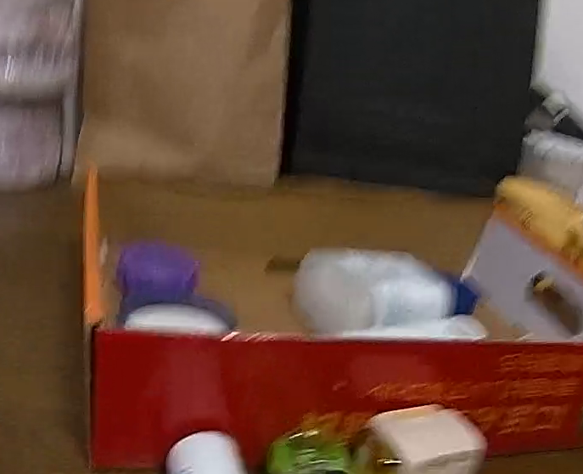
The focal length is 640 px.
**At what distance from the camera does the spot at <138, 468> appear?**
about 246mm

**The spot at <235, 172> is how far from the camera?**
about 625mm

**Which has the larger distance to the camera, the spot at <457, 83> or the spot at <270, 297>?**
the spot at <457, 83>

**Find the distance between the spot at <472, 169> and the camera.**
about 645mm

